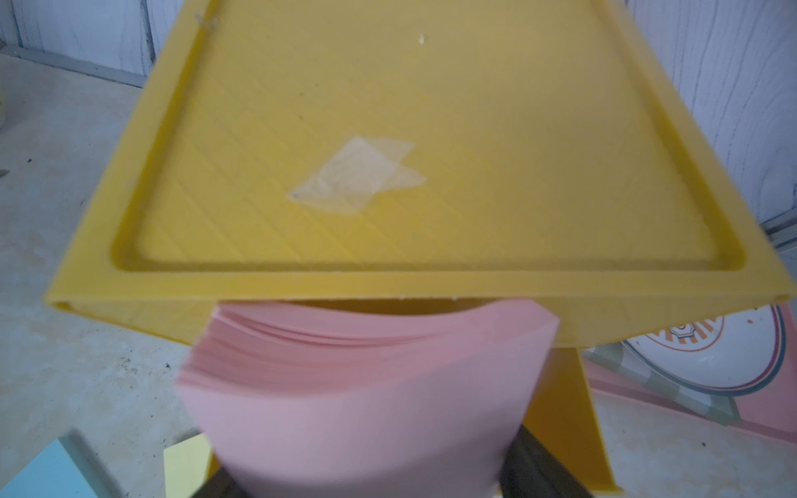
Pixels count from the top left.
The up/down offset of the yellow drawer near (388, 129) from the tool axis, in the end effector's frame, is 3 inches up.
